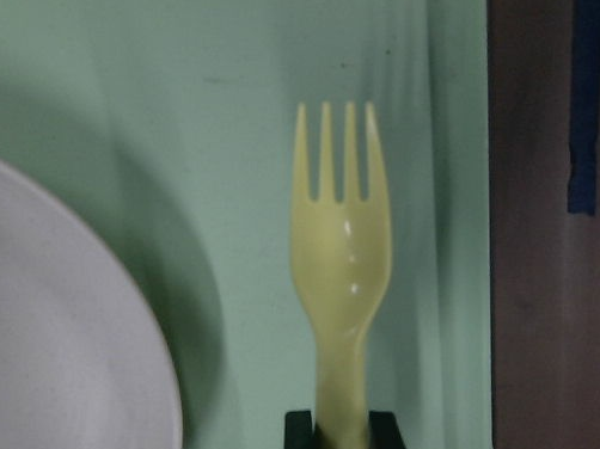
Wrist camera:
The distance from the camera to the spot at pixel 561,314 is 207 mm.
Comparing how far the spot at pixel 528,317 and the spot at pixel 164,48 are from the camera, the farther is the spot at pixel 528,317.
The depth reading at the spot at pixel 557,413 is 217 mm.
